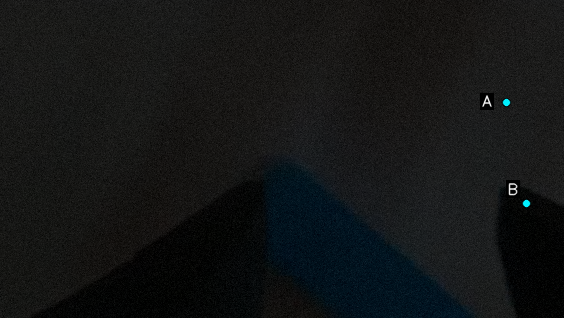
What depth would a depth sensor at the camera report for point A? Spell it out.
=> twenty-one centimetres
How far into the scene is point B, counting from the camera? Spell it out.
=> ten centimetres
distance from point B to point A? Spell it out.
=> twelve centimetres
